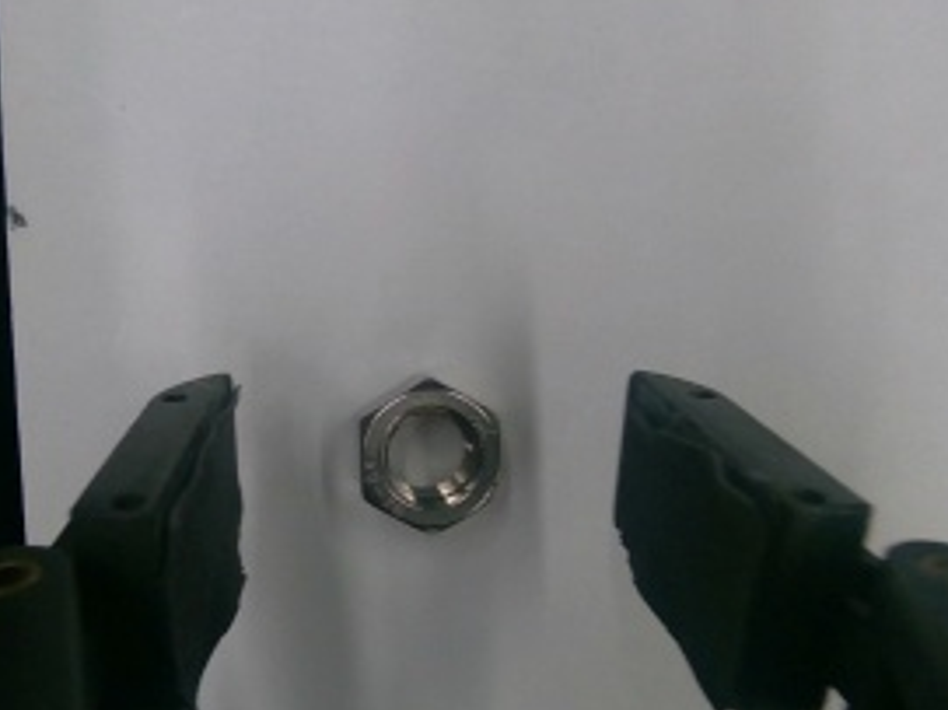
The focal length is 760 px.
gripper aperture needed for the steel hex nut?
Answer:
Roughly 2.1 cm.
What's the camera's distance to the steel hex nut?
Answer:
Roughly 11.8 cm.
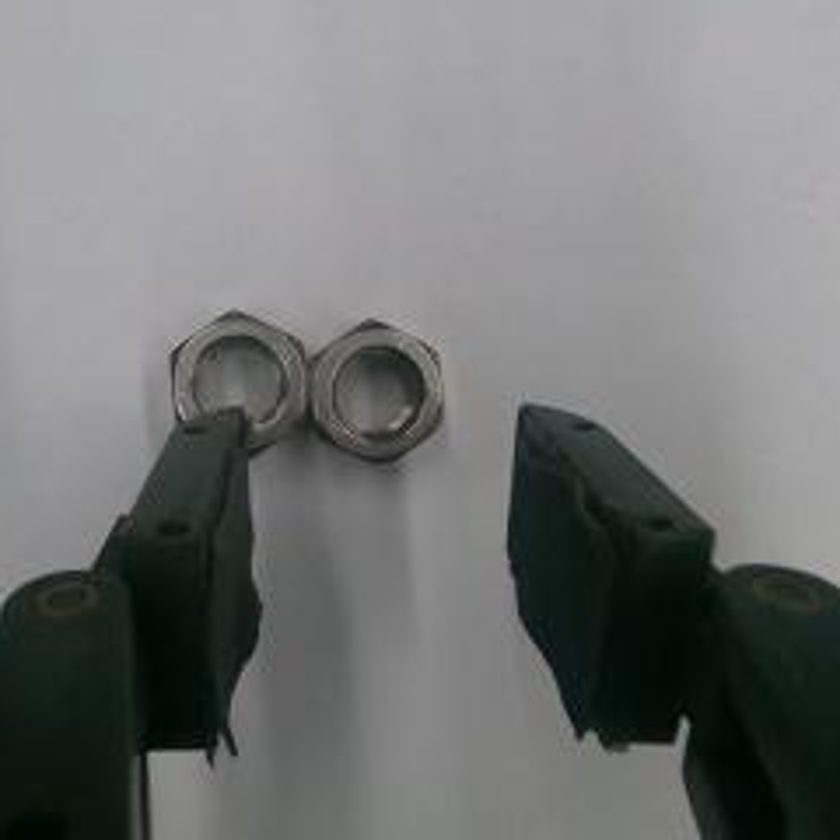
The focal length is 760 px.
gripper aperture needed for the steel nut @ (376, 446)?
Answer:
Roughly 2.1 cm.
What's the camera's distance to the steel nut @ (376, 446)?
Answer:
Roughly 12.0 cm.
